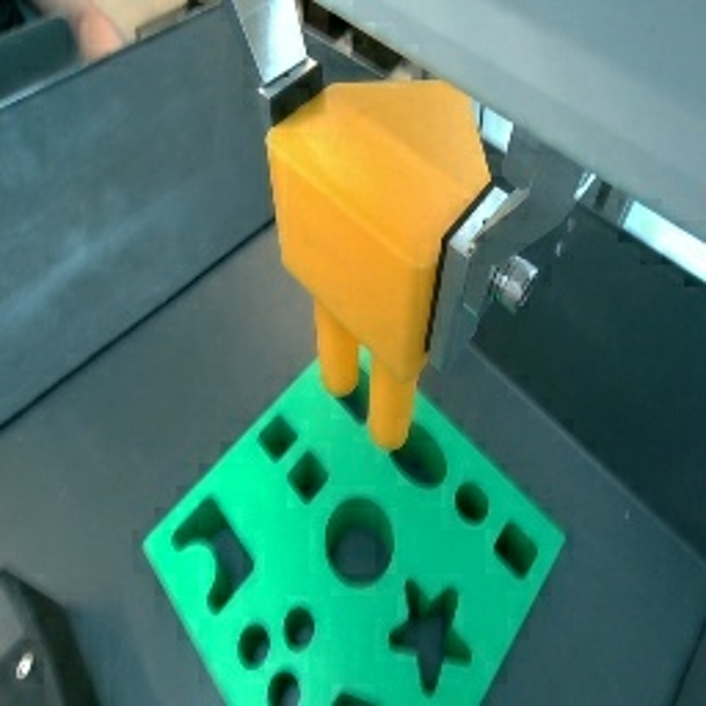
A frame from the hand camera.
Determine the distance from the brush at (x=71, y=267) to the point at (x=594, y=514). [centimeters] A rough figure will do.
not in view
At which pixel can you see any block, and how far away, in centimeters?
(x=373, y=235), 12 cm
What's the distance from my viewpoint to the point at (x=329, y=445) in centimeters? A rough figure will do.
37 cm
